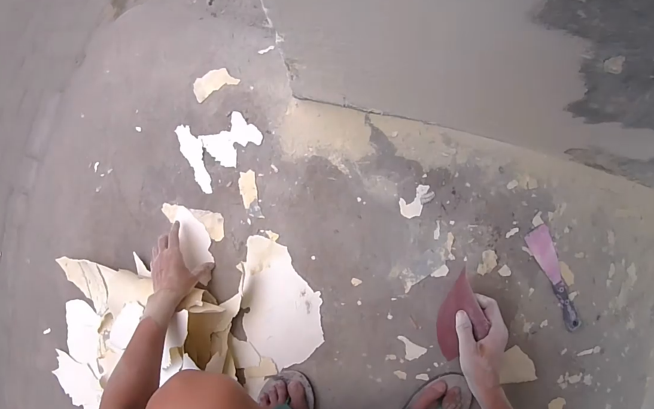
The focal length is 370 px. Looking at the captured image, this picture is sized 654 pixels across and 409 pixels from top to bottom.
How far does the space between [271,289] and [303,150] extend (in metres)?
0.246

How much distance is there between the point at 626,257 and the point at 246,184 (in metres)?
0.731

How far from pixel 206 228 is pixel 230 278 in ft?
0.322

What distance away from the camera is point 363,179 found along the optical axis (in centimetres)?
61.5

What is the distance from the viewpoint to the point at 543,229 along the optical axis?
0.561 m

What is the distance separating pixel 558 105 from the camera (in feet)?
1.326

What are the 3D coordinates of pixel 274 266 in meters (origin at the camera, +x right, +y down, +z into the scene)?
(-0.089, 0.105, 0.611)

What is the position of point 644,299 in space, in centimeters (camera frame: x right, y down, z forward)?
(61.7, 18.7, 49.7)

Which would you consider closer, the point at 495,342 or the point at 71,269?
the point at 495,342

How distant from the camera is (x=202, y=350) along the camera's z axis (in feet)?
1.890

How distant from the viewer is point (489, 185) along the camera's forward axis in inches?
22.98

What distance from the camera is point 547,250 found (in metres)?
0.550

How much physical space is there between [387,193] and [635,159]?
17.54 inches

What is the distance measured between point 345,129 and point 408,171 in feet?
0.425

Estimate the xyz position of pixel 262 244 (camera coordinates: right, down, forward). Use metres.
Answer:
(-0.110, 0.069, 0.622)

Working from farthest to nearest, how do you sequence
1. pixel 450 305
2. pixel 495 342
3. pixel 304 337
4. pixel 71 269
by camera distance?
pixel 71 269 > pixel 304 337 > pixel 450 305 > pixel 495 342

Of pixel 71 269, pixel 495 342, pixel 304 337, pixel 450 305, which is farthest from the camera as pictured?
pixel 71 269

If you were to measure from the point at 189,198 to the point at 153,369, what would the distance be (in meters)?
0.336

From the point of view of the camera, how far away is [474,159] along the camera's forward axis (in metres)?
0.588

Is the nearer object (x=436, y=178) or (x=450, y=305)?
(x=450, y=305)

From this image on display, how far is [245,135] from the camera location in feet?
2.154

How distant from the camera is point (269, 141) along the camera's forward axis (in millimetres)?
651
